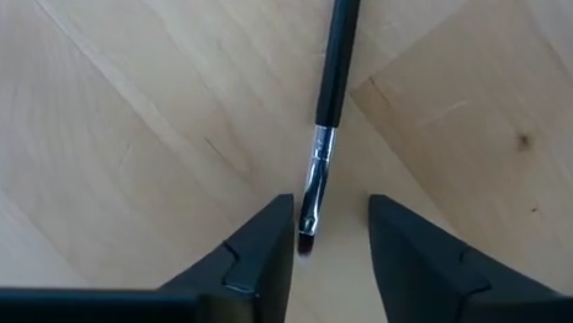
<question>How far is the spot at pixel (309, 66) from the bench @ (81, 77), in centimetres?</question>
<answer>Around 5.6 cm.</answer>
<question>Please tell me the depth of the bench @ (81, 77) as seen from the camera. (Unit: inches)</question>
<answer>Roughly 3.8 in from the viewpoint.</answer>
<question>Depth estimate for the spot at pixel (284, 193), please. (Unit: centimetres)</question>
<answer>Around 10.2 cm.</answer>
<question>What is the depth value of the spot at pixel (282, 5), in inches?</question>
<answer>Around 3.5 in.</answer>
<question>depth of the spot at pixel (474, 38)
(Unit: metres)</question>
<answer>It's about 0.088 m away.</answer>
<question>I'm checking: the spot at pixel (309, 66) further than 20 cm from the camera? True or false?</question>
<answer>False</answer>
